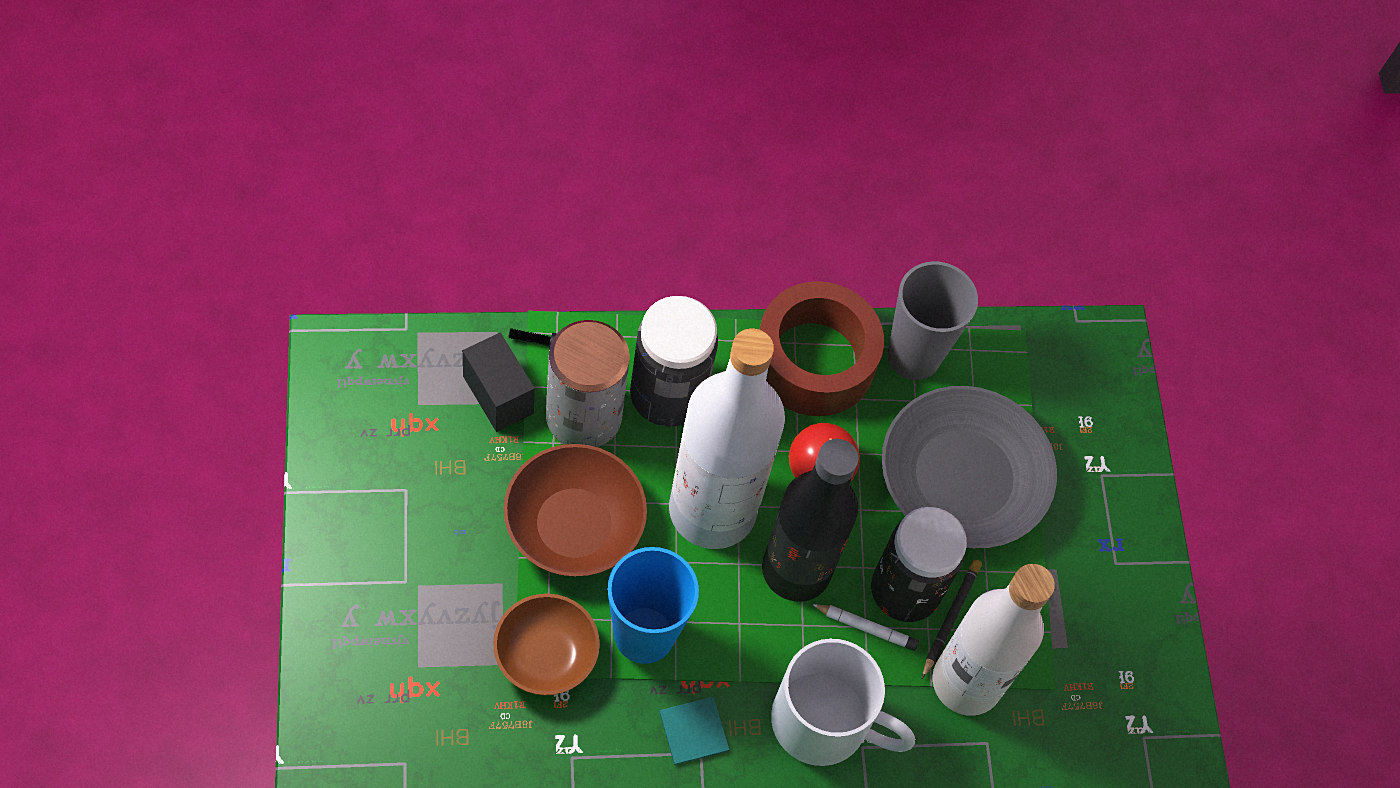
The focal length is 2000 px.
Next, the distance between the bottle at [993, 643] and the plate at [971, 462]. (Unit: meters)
Somewhere around 0.27 meters.
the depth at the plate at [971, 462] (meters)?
The depth is 1.75 meters.
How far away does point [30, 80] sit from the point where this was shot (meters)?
It's roughly 2.89 meters from the lens.
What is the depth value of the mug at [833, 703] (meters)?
Looks like 1.64 meters.
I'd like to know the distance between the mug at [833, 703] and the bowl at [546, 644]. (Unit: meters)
They're about 0.24 meters apart.
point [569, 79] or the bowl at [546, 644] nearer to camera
The bowl at [546, 644] is nearer the lens.
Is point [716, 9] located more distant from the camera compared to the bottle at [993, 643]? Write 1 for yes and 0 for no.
1
